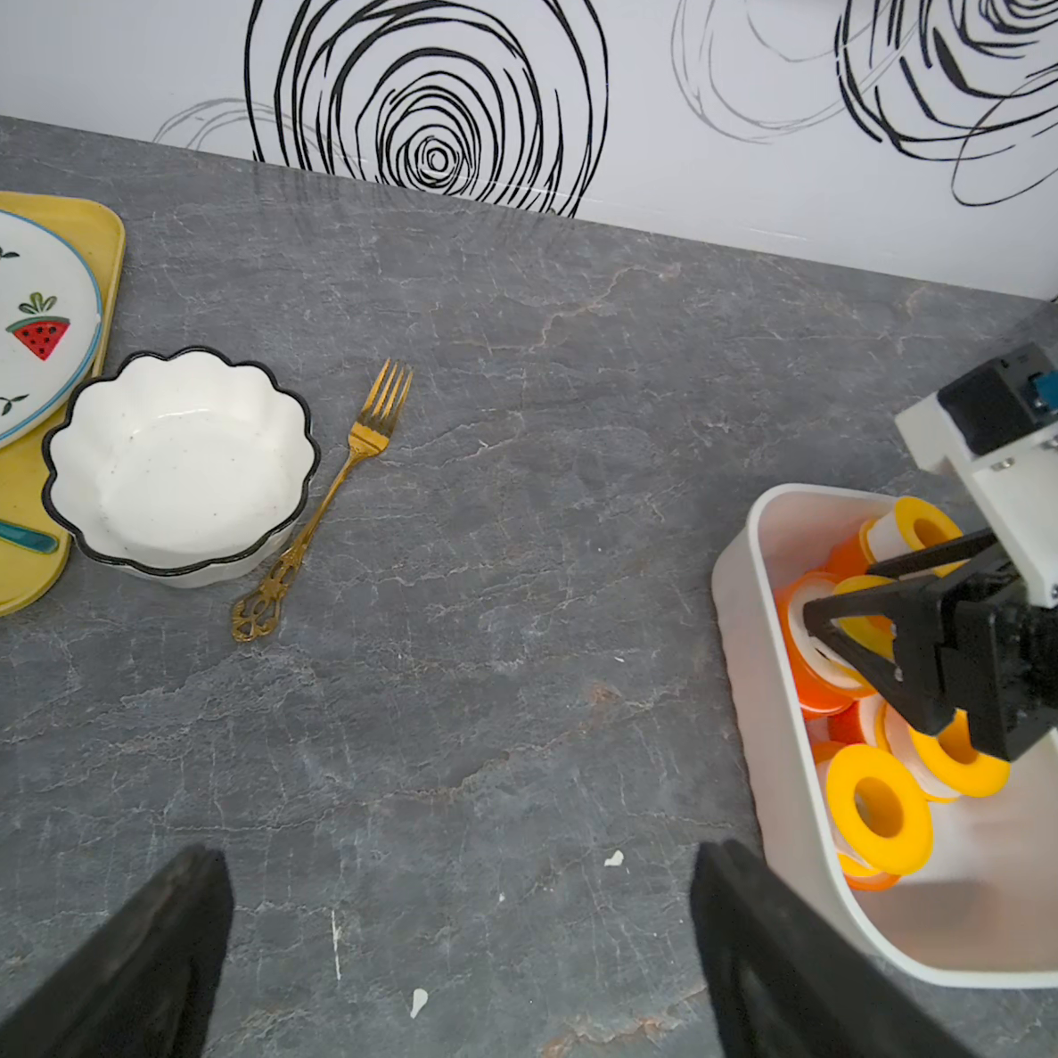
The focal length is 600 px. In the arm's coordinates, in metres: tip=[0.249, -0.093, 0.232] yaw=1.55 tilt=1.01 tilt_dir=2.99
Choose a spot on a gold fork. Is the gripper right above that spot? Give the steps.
Gold fork: at (259, 606)
Where the gripper would land: (360, 890)
Offset right in the image ≈ -0.068 m
Offset up in the image ≈ 0.131 m
Image right, in the arm's axes = (cos(yaw), sin(yaw)) = (cos(1.55), sin(1.55)) = (0.021, 1.000)
Image up, in the arm's axes = (-sin(yaw), cos(yaw)) = (-1.000, 0.021)
Move = offset right × image right + offset up × image up = -0.068 × (0.021, 1.000) + 0.131 × (-1.000, 0.021) = (-0.132, -0.065) m
Target = tip + move = (0.249, -0.093) + (-0.132, -0.065) = (0.117, -0.158) m
Length of the move = √((-0.132)² + (-0.065)²) = 0.147 m
Lined up (within 0.02 m)? 0.147 ≥ 0.02, so no
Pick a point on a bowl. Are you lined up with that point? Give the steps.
Bowl: at (182, 454)
Where the gripper would land: (360, 890)
Offset right in the image ≈ -0.128 m
Offset up in the image ≈ 0.217 m
Image right, in the arm's axes = (cos(yaw), sin(yaw)) = (cos(1.55), sin(1.55)) = (0.021, 1.000)
Image up, in the arm's axes = (-sin(yaw), cos(yaw)) = (-1.000, 0.021)
Move = offset right × image right + offset up × image up = -0.128 × (0.021, 1.000) + 0.217 × (-1.000, 0.021) = (-0.220, -0.123) m
Target = tip + move = (0.249, -0.093) + (-0.220, -0.123) = (0.029, -0.216) m
Length of the move = √((-0.220)² + (-0.123)²) = 0.252 m
Lined up (within 0.02 m)? 0.252 ≥ 0.02, so no
